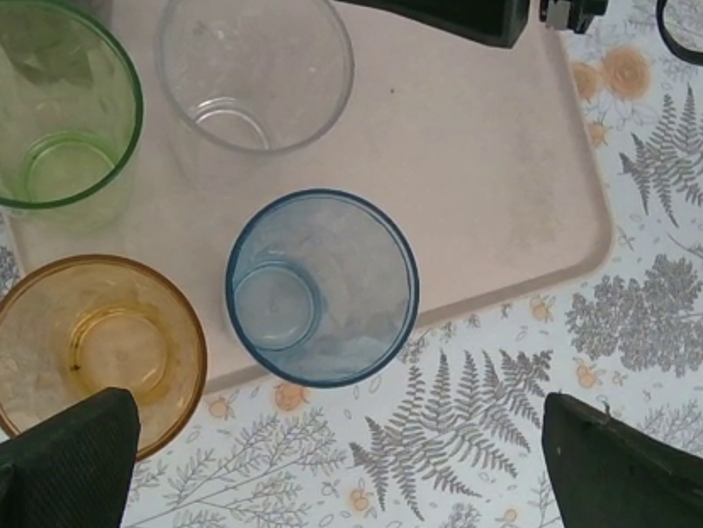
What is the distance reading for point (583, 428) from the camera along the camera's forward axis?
121 mm

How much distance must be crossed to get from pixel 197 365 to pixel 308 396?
6.24 inches

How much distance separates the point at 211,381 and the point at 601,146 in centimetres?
32.4

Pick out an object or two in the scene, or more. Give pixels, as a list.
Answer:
- blue glass (321, 287)
- glasses (26, 102)

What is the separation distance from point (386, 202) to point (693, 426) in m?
0.28

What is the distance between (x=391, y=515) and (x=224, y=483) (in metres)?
0.11

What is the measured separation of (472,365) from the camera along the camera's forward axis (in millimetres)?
446

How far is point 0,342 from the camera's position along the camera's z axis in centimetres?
24.8

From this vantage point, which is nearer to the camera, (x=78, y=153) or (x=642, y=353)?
(x=78, y=153)

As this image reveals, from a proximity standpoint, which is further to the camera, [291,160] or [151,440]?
[291,160]

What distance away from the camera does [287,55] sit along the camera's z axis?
1.167ft

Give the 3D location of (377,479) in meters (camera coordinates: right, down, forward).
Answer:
(0.017, 0.139, 0.418)

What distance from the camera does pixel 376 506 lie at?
16.37 inches

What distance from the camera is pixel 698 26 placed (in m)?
0.53

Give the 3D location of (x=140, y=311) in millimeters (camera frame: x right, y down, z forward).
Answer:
(-121, 27, 377)

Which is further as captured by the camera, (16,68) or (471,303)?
(471,303)

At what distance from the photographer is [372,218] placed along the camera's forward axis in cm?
29.2

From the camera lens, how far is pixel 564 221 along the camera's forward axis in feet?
1.56
